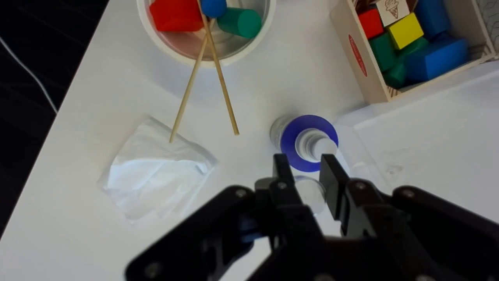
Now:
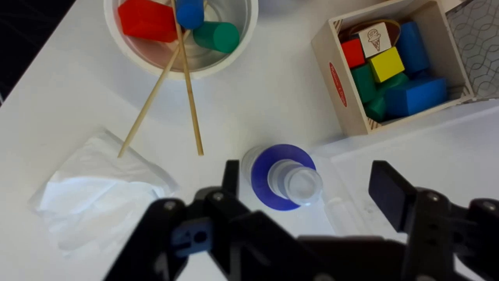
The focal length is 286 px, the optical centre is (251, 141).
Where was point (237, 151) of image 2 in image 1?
[266, 124]
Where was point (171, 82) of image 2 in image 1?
[203, 70]
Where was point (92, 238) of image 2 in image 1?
[151, 209]
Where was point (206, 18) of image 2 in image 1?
[228, 5]
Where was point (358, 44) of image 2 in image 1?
[375, 14]
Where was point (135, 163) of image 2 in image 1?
[179, 144]
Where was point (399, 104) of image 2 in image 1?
[419, 70]
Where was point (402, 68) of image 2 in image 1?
[421, 33]
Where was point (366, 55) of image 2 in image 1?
[384, 24]
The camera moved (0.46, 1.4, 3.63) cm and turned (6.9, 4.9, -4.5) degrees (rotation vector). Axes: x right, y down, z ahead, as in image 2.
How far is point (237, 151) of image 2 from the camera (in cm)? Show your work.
Same point in image 1: (266, 124)
Lens distortion: small
With the camera's turn undone = (266, 124) rotated by (-6.9, -4.9, 4.5) degrees = (241, 159)
Parallax in y = 159 − 151 = 8 px, too small to triangulate
Depth ≈ 35.4 cm
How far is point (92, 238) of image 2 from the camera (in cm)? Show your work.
Same point in image 1: (151, 209)
Lens distortion: small
With the camera's turn undone = (151, 209) rotated by (-6.9, -4.9, 4.5) degrees = (111, 240)
Parallax in x = 111 − 92 = 19 px
Pixels from centre = 111 − 251 = -140 px
Depth = (focal length × move right − pixels from centre × move ahead) ÷ parallax = (286 × 0.46 − (-140) × 3.63) ÷ 19 = (131.56 − (-508.2)) ÷ 19 = 639.76 ÷ 19 = 33.7 cm
